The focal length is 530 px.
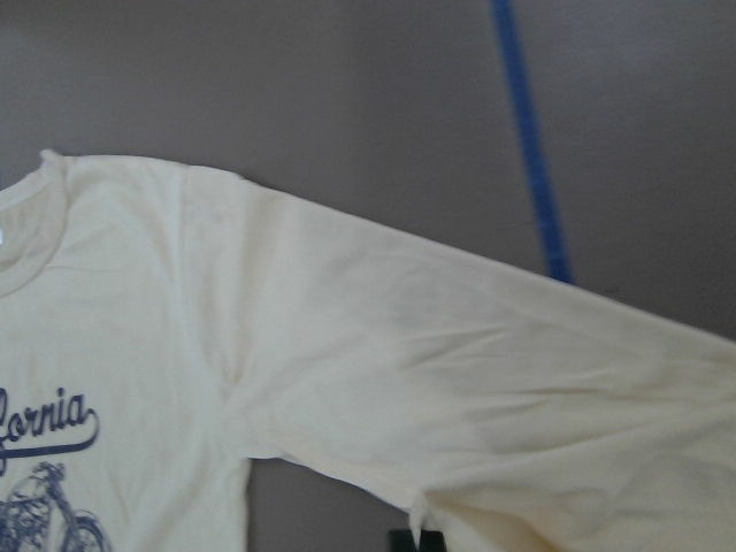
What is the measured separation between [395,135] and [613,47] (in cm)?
11.3

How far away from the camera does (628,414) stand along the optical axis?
241 millimetres

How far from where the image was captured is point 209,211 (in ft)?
1.097

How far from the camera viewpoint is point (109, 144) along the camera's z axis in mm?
371

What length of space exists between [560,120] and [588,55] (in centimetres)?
3.3

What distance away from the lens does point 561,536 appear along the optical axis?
24.9 centimetres

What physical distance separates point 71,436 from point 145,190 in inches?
7.01

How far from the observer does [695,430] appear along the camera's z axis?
0.231 m

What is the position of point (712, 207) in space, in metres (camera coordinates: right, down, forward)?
(0.150, -0.029, 0.233)

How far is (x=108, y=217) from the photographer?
366 millimetres

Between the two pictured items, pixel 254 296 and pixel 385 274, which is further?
pixel 254 296

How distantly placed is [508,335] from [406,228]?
0.077 metres

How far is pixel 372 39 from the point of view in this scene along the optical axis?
0.299 m

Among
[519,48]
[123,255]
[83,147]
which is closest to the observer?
[519,48]

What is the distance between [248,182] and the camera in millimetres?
325

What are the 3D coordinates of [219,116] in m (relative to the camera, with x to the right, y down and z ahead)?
(-0.095, -0.100, 0.336)

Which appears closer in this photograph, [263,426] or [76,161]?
[263,426]

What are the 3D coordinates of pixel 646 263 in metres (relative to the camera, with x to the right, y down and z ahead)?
(0.126, -0.005, 0.242)

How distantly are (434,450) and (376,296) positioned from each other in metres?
0.086

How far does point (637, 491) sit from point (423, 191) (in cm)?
17.5

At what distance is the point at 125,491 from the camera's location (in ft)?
1.139

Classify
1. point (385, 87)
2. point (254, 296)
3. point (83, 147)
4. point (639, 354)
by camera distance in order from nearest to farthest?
1. point (639, 354)
2. point (385, 87)
3. point (254, 296)
4. point (83, 147)

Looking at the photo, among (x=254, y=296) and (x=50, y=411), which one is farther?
(x=50, y=411)
